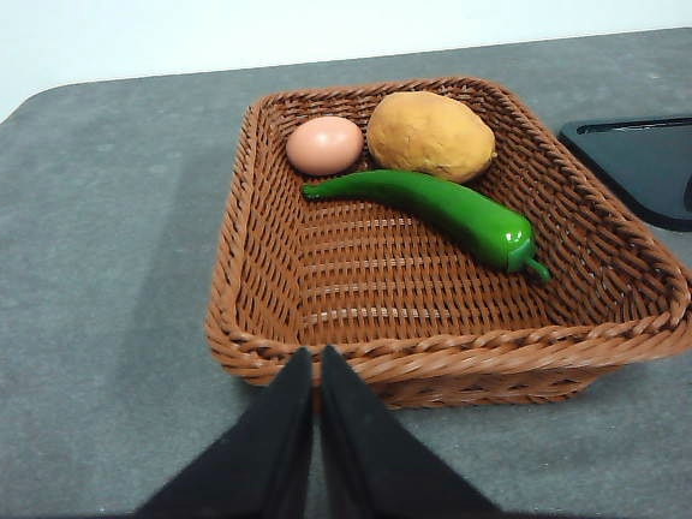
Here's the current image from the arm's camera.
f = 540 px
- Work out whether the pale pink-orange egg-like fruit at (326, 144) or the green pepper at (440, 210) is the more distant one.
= pale pink-orange egg-like fruit
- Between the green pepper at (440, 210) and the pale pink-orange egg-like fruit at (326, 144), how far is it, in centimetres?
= 10.9
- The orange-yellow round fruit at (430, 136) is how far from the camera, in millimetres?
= 361
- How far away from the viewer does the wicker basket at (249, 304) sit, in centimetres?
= 24.0
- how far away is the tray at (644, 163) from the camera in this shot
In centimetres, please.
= 42.1
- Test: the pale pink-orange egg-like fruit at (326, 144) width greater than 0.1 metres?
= No
